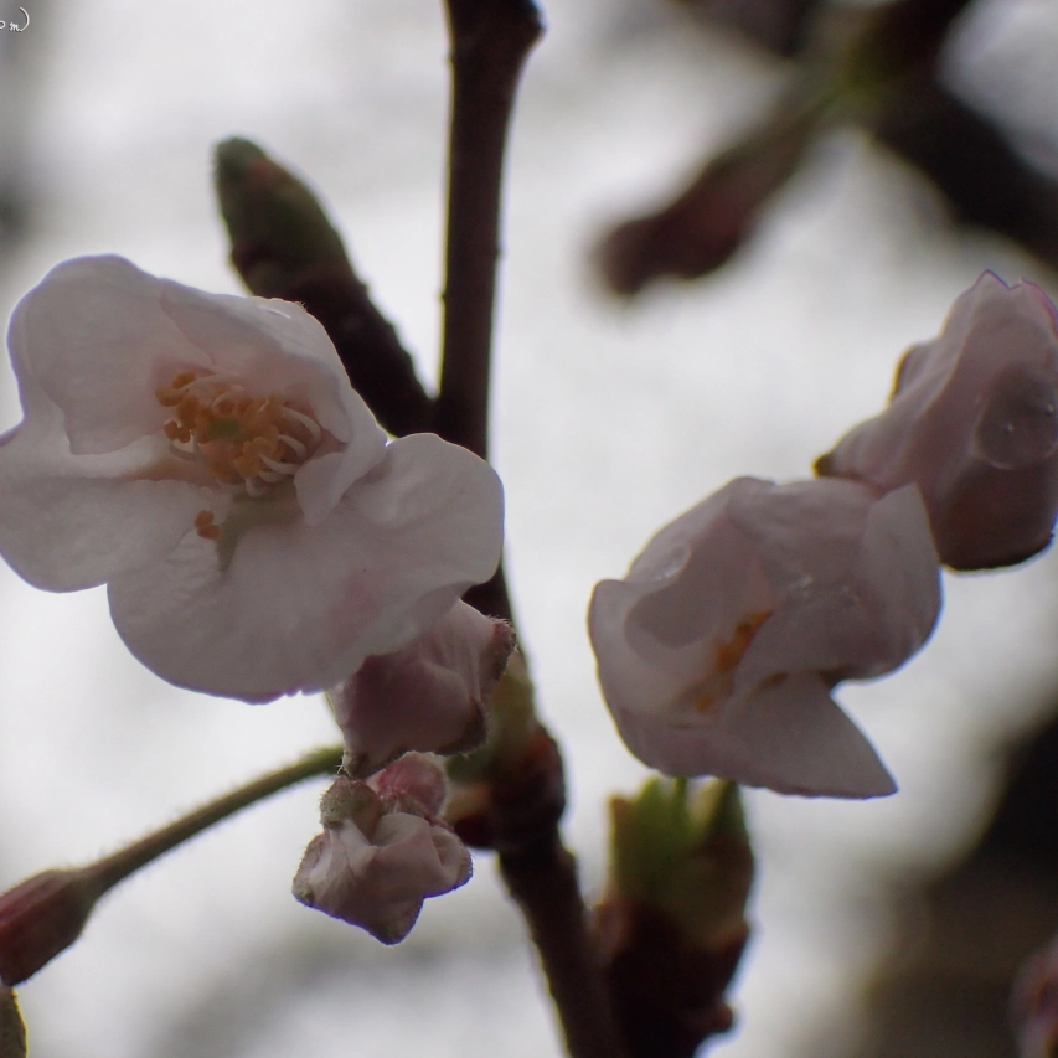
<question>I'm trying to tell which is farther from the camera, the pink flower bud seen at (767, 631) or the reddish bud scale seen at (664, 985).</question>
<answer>The reddish bud scale is the more distant one.</answer>
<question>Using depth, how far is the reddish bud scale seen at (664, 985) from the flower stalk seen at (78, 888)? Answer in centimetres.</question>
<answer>About 3.8 centimetres.</answer>
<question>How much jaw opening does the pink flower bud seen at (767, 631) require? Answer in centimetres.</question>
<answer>1.8 centimetres, roughly.</answer>
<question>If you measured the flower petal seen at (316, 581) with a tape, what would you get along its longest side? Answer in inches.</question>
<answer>Looks like 0.7 inches.</answer>
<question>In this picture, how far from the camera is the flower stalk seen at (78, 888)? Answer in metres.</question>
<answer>Roughly 0.110 metres.</answer>
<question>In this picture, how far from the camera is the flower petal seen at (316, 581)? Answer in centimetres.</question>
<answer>Close to 9.6 centimetres.</answer>
